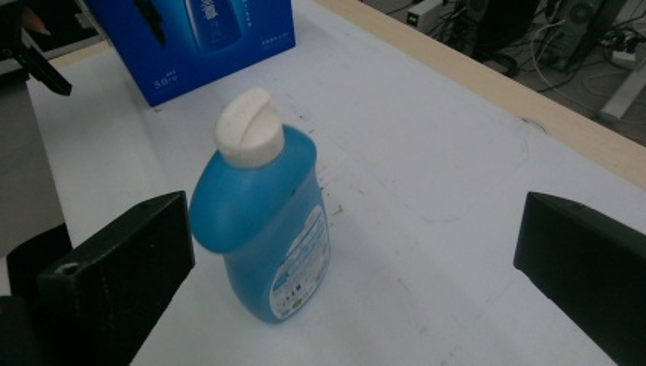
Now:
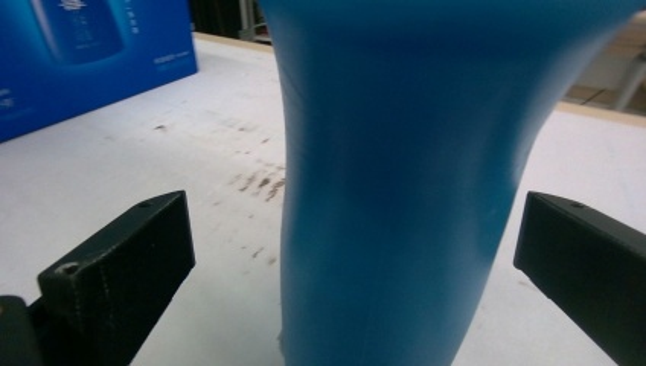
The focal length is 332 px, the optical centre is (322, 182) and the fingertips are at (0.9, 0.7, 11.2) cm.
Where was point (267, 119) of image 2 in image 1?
[321, 111]
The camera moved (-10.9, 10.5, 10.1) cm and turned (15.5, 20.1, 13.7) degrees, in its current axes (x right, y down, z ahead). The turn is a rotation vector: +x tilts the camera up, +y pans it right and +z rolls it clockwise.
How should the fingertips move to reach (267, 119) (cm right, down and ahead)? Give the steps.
Same point in image 1: (321, 111)
Lens distortion: small
With the camera's turn undone = (321, 111) rotated by (-15.5, -20.1, -13.7) degrees = (194, 217)
Shift in y = 217 - 119 = 98 px
Pixels from centre = 217 - 182 = 35 px
Depth = (focal length * move down - pixels from centre * move ahead) / shift = (332 * 10.5 - 35 * 10.1) / 98 = (3486 - 353.5) / 98 = 3132.5 / 98 = 32.0 cm
Right of the camera = (x - centre x) * depth / focal length = (267 - 322) * 32.0 / 332 = -5.3 cm
Down from the camera = (y - centre y) * depth / focal length = (119 - 182) * 32.0 / 332 = -6.1 cm
From the fingertips = (right, down, depth) - fingertips = (-5.3, -6.1, 32.0) - (0.9, 0.7, 11.2) = (-6.2, -6.8, 20.8) cm
Is that point where the fingertips would close? no
